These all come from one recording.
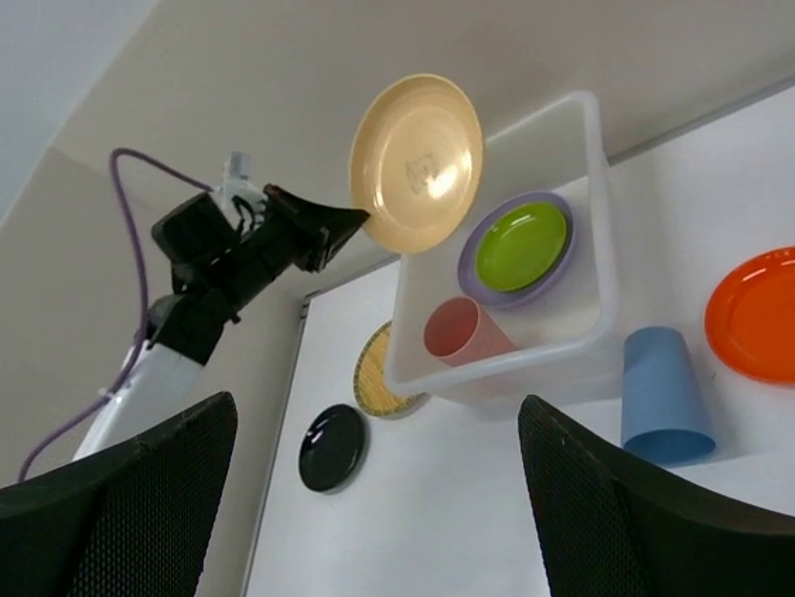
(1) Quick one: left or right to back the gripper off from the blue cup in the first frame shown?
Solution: Left
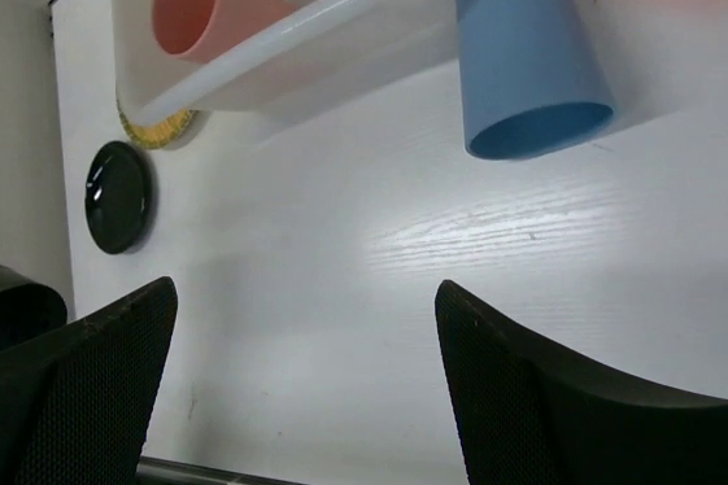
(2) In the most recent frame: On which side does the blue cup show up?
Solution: Right
